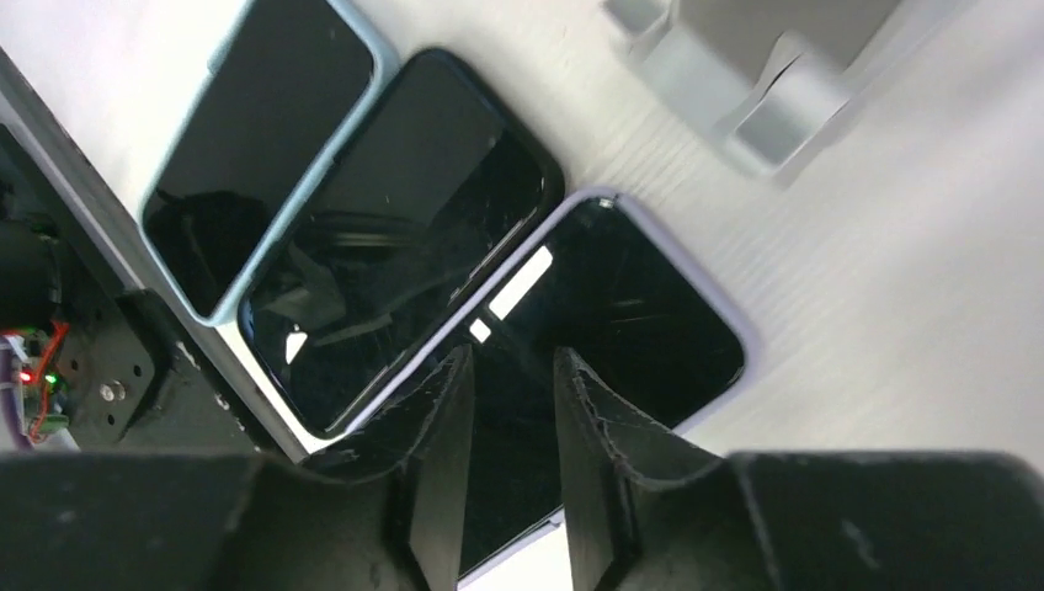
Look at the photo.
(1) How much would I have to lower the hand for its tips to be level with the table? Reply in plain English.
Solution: I'd estimate 1.4 inches.
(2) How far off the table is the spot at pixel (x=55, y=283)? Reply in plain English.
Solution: It's 0.7 inches up.
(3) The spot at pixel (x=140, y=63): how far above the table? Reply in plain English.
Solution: Its height is 0.0 inches.
